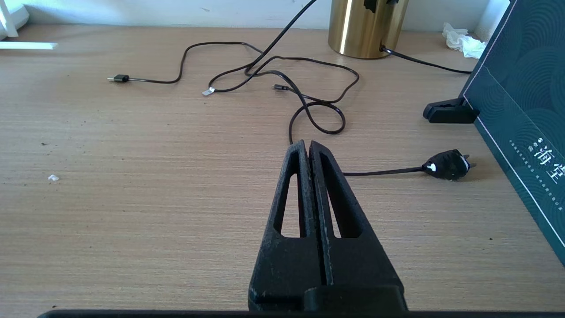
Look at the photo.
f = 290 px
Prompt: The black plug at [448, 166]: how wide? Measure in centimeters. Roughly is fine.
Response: Around 3 cm

